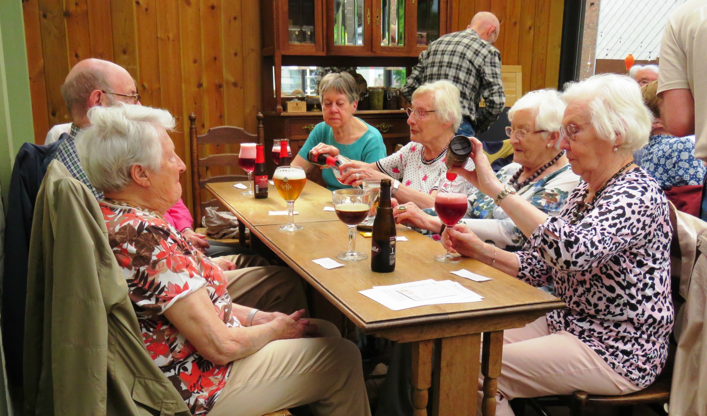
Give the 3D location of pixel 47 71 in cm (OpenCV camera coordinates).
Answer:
(-219, -97, 388)

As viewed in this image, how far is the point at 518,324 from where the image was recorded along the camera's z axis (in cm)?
131

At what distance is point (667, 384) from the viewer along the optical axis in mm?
1543

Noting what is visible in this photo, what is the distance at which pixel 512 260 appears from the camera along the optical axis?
1766 mm

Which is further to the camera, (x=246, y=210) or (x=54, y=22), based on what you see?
(x=54, y=22)

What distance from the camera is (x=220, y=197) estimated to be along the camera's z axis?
2726 millimetres

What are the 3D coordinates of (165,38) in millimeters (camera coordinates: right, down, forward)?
(-1454, -1306, 4204)

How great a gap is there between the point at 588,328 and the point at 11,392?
1.52 m

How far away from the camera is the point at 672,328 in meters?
1.58

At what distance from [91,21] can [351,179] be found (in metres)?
2.72

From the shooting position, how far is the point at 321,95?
10.7 ft

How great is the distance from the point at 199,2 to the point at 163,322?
358cm

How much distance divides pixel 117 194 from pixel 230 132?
2.42 metres

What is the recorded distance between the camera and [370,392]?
229 cm

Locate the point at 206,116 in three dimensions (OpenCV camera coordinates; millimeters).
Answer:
(-1196, -745, 4425)

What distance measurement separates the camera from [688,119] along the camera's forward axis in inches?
72.6

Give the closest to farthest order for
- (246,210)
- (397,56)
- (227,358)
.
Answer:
(227,358) < (246,210) < (397,56)

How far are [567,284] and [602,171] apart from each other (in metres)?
0.35

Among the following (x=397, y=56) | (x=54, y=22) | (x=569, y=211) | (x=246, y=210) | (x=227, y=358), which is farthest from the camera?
(x=397, y=56)

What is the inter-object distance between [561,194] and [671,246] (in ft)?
1.29

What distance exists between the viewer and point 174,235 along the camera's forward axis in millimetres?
1332

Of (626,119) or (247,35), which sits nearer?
(626,119)

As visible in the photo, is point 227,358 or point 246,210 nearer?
point 227,358
